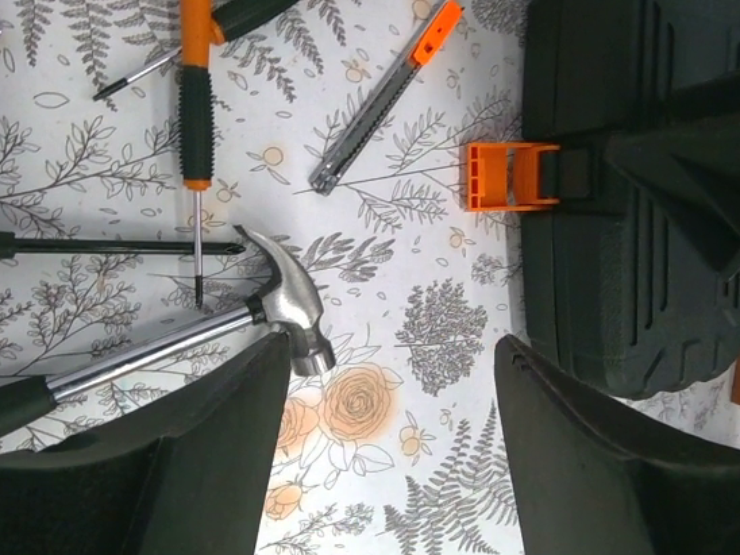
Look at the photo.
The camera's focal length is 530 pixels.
What's the approach-axis offset to the utility knife from the fingertips, in inches? Answer in JSON. Answer: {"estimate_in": 5.8}
How far must the jaws travel forward to reach the level of the hammer, in inches? Answer in JSON. Answer: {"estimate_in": 2.1}
How far laterally do the gripper fingers have to travel to be aligned with the hammer, in inches? Answer in JSON. Count right as positive. Answer: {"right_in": -1.8}
